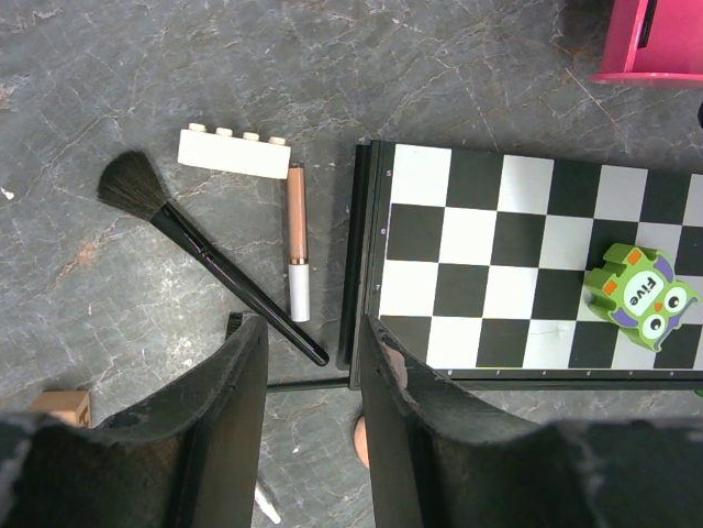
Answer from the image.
> Which is farther away in this picture, the surface at (342,246) or the white brick at (233,150)?
(a) the white brick at (233,150)
(b) the surface at (342,246)
(b)
> Looking at this photo, is the green owl block at (638,295) farther from the camera than the table at (11,220)?
(a) Yes
(b) No
(a)
> Please report the distance between the lens and the black brush at (209,253).
(a) 48.9 cm
(b) 79.6 cm
(c) 30.0 cm
(d) 18.4 cm
(c)
> Need the closer of the surface at (276,329) and the surface at (428,474) to the camera.
(a) the surface at (276,329)
(b) the surface at (428,474)
(b)
> What's the 3D distance the rose-and-white tube at (296,253) to the table at (11,220)?
(a) 17.8 cm
(b) 29.0 cm
(a)
> Looking at this photo, what's the depth of the rose-and-white tube at (296,253)?
(a) 13.4 cm
(b) 31.1 cm
(c) 20.4 cm
(b)
> Depth of the surface at (352,383) from the viewer?
(a) 7.1 cm
(b) 33.6 cm
(c) 15.4 cm
(d) 3.3 cm
(b)
